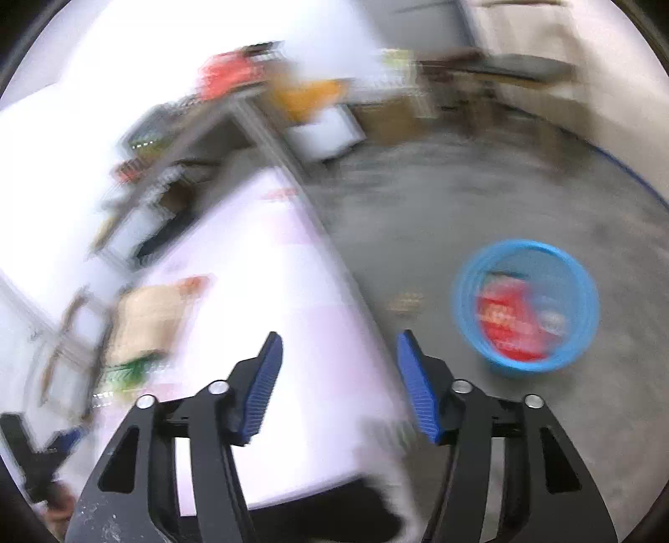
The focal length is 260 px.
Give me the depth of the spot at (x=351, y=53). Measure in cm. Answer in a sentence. The spot at (x=351, y=53) appears at a camera distance of 142.4 cm.
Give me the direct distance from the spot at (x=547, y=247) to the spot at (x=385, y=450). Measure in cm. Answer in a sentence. distance from the spot at (x=547, y=247) to the spot at (x=385, y=450) is roughly 45.3 cm
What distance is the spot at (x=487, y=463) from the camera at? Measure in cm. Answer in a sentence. Along the camera's viewing axis, the spot at (x=487, y=463) is 4.3 cm out.
